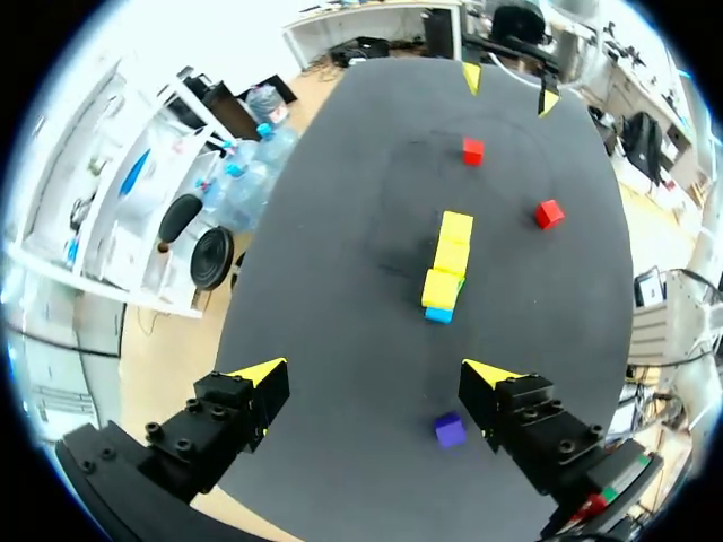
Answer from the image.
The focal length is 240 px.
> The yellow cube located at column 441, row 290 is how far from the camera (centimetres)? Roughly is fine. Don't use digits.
Twenty-one centimetres.
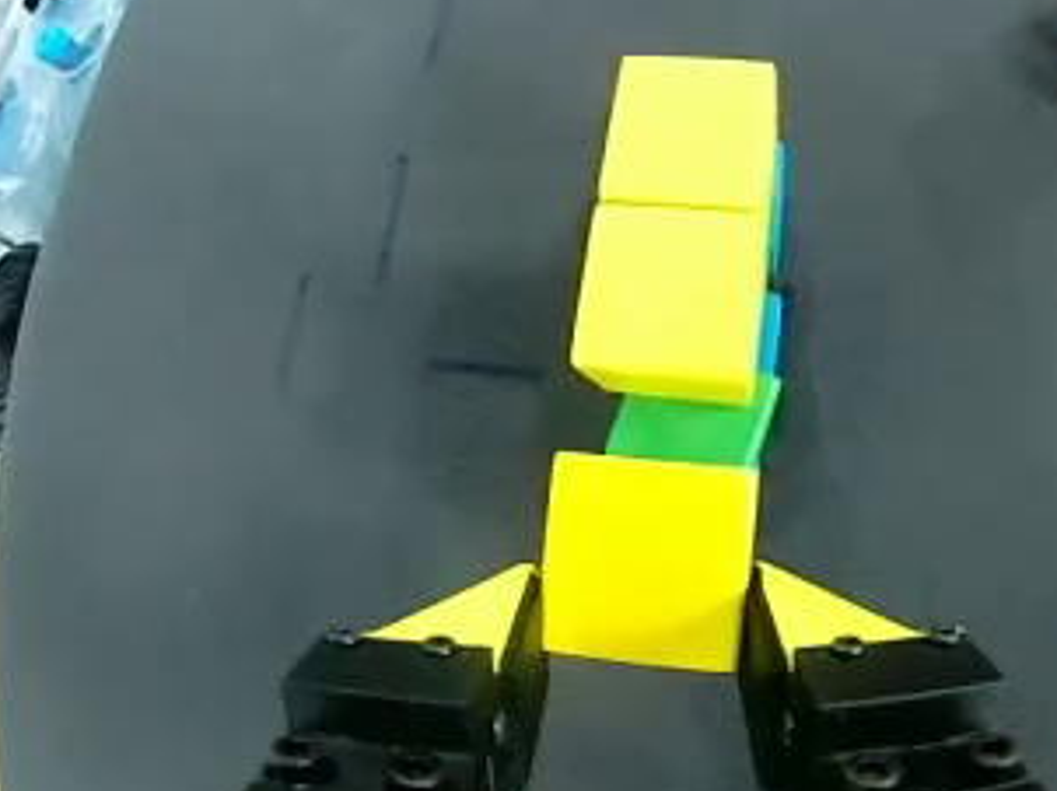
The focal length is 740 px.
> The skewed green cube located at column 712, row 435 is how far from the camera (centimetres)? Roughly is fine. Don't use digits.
Fifteen centimetres.
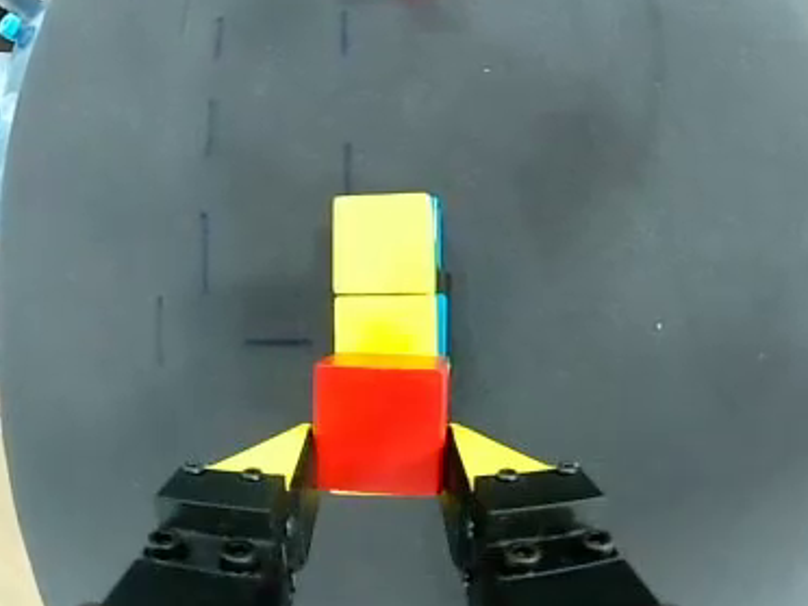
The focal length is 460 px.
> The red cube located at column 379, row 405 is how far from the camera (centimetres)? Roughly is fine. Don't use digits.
Eleven centimetres.
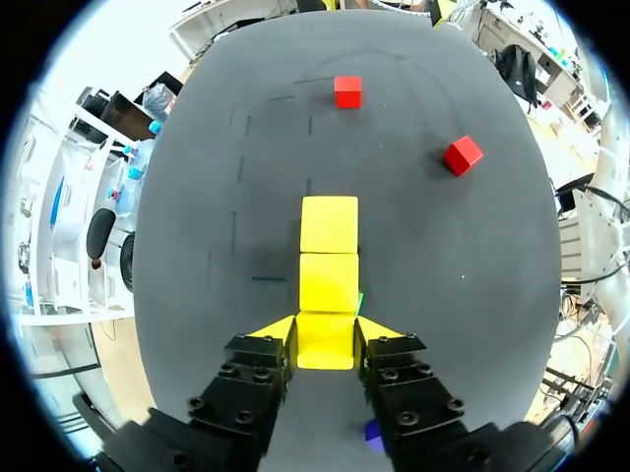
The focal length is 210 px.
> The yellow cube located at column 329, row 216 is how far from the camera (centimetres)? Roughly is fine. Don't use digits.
Eleven centimetres.
